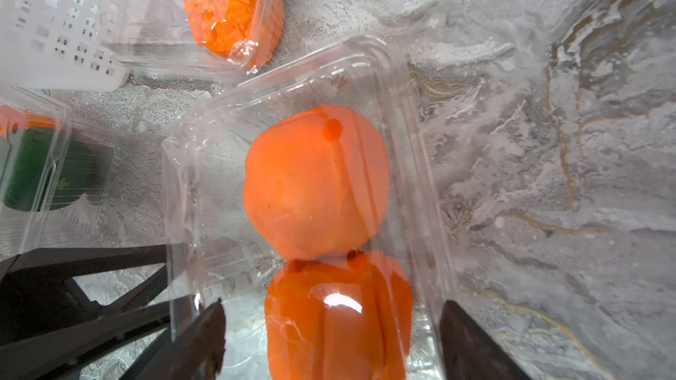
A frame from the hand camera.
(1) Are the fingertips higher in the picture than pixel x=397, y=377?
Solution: yes
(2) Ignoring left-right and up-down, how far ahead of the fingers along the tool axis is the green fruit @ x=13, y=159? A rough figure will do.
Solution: 12 centimetres
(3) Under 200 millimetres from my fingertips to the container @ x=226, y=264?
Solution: yes
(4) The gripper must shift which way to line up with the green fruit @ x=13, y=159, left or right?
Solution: left
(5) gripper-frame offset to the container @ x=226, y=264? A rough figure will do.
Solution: 8 centimetres left / 7 centimetres down / 9 centimetres forward
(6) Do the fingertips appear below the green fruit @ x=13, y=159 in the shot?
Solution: yes
